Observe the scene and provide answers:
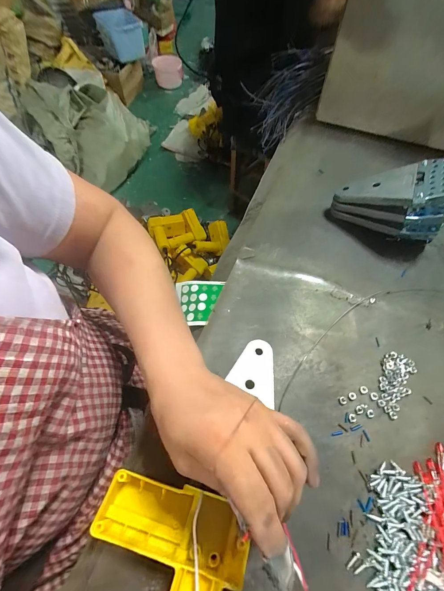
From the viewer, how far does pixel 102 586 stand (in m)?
0.19

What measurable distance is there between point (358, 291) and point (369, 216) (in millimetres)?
119

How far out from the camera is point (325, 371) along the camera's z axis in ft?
0.88

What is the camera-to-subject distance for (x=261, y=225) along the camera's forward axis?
1.244ft

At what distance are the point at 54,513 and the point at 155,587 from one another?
0.10 m

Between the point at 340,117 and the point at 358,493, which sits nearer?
the point at 358,493

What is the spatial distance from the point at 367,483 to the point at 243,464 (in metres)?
0.16

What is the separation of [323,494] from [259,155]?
1.45m

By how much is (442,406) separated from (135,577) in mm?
320

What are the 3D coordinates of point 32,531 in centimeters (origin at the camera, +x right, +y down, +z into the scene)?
(-15.5, 19.5, 20.8)

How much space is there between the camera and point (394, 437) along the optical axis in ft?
0.77

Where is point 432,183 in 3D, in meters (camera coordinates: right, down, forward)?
(0.256, -0.135, 0.308)

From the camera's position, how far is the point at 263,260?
340mm

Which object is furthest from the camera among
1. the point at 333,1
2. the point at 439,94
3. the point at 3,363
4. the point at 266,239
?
the point at 333,1

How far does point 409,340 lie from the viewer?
0.948 ft

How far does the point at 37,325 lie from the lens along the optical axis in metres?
0.18

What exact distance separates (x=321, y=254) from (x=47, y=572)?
487 mm

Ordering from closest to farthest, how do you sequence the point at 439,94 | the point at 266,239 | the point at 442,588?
the point at 442,588, the point at 266,239, the point at 439,94

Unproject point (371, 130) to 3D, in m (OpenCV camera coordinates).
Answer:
(0.299, -0.325, 0.516)

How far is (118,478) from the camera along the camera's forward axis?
20.5 cm

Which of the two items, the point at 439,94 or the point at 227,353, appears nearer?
the point at 227,353

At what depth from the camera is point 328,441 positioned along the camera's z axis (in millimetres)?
233

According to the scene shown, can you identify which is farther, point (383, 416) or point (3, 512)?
point (383, 416)
